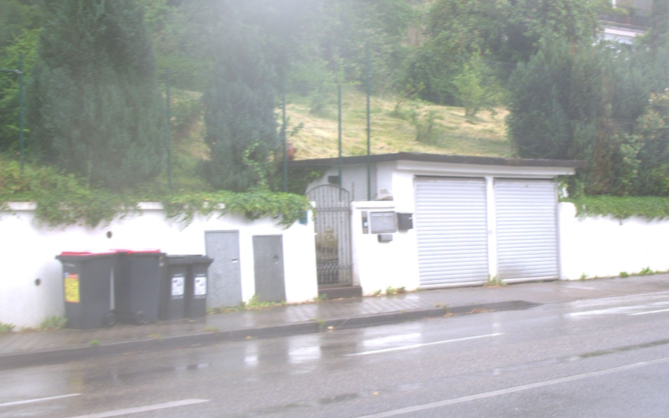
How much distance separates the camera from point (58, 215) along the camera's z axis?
60.6ft

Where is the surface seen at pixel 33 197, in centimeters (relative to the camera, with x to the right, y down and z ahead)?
(-405, -15, 1826)

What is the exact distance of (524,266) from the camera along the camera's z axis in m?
27.7

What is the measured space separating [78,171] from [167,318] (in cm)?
249

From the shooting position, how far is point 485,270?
87.8ft

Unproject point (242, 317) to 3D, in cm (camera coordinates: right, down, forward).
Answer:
(-133, 156, 1970)

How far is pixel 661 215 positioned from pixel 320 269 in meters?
11.8

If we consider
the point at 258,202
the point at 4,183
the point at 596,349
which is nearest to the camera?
the point at 596,349

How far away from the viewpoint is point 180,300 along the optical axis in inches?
769

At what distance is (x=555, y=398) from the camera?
10.0 metres

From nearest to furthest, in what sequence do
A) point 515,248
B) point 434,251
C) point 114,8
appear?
point 114,8
point 434,251
point 515,248

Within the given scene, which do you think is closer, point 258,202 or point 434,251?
point 258,202

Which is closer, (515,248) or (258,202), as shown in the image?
(258,202)

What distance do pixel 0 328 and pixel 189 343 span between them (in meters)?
2.58

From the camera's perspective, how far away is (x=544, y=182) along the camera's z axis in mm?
28481

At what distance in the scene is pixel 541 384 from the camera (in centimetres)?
1103

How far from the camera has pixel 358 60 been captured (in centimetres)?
4722

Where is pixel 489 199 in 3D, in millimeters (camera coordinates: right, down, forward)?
(3064, -181, 27000)

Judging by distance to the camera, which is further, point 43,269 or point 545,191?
point 545,191

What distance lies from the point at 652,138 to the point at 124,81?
50.7 feet

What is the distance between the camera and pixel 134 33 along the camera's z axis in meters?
19.8

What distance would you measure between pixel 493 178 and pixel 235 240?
7625mm

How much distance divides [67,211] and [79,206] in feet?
1.00
